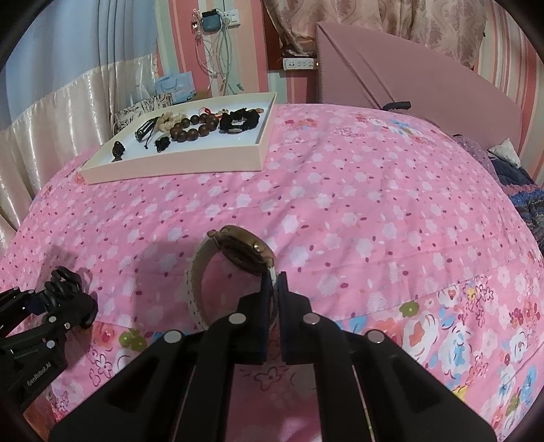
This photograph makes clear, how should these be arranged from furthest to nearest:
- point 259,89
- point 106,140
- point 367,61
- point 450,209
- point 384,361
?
point 259,89, point 367,61, point 106,140, point 450,209, point 384,361

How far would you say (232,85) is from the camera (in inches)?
33.70

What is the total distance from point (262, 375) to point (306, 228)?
0.373ft

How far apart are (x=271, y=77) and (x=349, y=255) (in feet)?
3.323

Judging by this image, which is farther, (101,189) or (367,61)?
(367,61)

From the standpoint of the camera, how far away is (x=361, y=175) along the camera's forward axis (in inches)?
8.23

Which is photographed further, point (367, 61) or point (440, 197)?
point (367, 61)

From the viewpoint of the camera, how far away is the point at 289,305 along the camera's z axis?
0.088 meters

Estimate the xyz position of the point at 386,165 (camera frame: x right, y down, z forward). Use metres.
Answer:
(0.137, -0.069, 0.219)

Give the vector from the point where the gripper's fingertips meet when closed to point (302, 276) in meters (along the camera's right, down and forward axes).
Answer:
(0.020, 0.000, 0.011)

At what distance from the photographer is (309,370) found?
0.097 metres

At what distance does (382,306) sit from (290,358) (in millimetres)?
86

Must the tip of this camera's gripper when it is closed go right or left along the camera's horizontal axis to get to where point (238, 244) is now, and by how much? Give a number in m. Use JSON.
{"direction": "left", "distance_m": 0.021}

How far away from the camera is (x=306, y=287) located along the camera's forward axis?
0.441ft

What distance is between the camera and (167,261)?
0.505 ft

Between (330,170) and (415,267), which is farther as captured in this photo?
(330,170)

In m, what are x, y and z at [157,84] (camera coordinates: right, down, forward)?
(-0.570, -0.686, 0.751)

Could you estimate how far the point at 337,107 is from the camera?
0.358 m

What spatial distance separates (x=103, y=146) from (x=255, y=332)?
433mm

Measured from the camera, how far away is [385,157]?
0.229 meters

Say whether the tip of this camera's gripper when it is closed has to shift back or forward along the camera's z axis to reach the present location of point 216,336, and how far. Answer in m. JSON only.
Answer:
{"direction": "back", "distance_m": 0.064}

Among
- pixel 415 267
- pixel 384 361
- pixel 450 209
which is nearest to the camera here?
pixel 384 361

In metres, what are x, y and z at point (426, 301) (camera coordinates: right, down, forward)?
(0.111, 0.056, 0.113)

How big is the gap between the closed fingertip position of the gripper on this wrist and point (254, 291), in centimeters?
1.8

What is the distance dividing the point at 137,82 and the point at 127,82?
164 millimetres

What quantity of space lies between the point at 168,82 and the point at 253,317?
42.71 inches

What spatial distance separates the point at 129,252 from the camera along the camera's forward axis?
0.532 ft
